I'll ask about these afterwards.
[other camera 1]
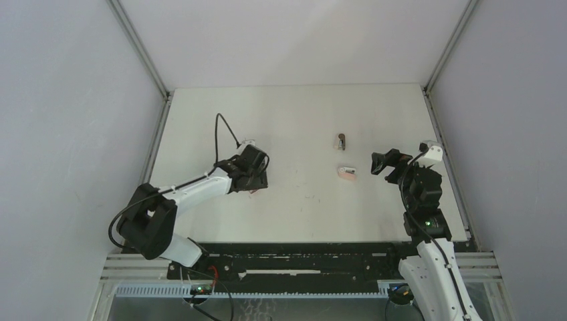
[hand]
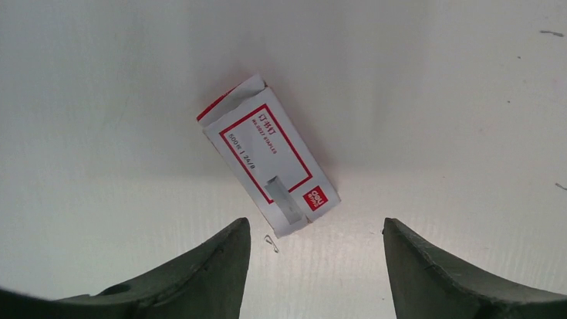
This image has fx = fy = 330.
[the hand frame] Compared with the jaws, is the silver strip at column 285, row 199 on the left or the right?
Left.
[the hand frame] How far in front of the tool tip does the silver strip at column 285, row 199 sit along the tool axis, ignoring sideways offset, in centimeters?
2.2 centimetres.
